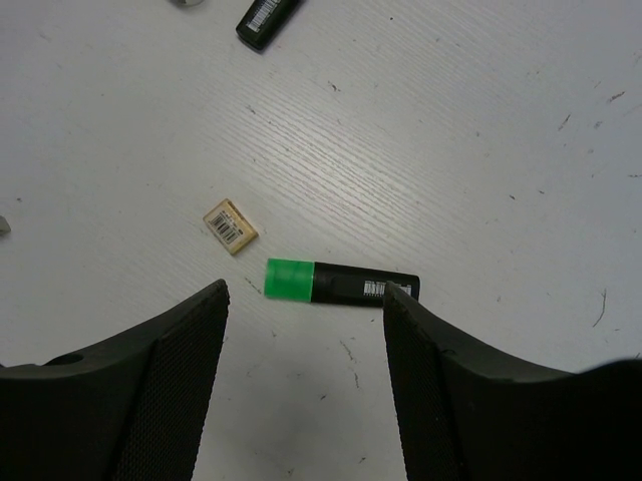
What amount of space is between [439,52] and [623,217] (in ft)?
0.588

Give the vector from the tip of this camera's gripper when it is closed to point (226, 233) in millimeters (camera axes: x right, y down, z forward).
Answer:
(-58, -25, 115)

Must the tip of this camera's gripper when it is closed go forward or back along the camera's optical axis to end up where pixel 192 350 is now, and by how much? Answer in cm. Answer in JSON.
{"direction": "back", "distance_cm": 4.1}

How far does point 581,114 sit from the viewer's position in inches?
11.19

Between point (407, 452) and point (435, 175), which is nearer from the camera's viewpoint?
point (407, 452)

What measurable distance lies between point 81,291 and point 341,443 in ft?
0.692

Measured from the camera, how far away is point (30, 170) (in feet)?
0.912

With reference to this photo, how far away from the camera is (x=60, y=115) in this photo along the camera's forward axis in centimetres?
28.0

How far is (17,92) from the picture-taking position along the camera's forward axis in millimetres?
281

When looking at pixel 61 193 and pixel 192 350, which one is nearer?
pixel 192 350

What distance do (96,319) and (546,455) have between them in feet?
0.960

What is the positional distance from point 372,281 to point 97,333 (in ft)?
0.639

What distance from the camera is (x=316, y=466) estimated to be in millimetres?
270

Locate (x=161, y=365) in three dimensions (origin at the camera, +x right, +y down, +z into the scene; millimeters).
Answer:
(-36, 27, 87)

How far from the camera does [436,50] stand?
0.286 meters

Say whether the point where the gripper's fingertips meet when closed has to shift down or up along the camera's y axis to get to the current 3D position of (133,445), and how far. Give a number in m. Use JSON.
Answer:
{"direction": "down", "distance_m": 0.022}

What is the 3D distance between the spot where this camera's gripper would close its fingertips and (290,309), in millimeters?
130

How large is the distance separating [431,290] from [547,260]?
0.086 metres

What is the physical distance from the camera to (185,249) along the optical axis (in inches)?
10.88

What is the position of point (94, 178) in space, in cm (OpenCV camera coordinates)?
(-16.2, -4.8, 27.8)

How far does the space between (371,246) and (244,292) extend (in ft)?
0.312

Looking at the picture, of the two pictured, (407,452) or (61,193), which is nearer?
(407,452)

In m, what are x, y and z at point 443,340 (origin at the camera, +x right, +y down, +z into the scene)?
(0.028, 0.022, 0.091)

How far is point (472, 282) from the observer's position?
0.278m

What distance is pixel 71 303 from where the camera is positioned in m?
0.274
